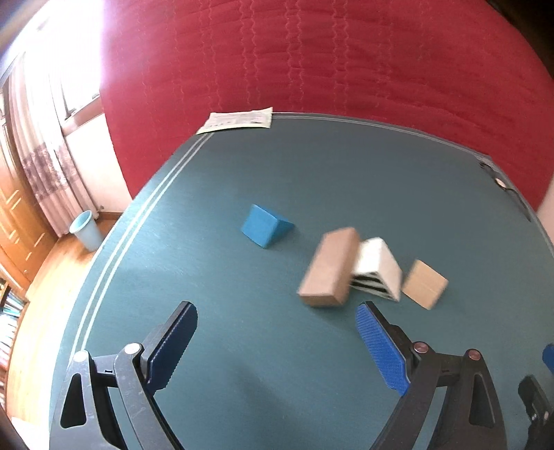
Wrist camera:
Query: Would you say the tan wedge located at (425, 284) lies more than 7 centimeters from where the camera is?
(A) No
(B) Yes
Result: B
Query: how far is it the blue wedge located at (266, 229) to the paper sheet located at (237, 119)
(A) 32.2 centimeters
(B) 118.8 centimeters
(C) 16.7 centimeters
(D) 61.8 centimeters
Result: A
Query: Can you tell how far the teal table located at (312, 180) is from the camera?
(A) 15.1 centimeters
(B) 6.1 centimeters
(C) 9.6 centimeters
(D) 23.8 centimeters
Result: D
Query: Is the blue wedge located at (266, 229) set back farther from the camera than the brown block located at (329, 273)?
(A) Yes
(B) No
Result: A
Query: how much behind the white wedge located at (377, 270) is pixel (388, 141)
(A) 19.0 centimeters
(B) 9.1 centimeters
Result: A
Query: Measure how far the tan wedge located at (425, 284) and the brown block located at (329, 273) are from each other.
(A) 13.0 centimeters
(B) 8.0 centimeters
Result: B
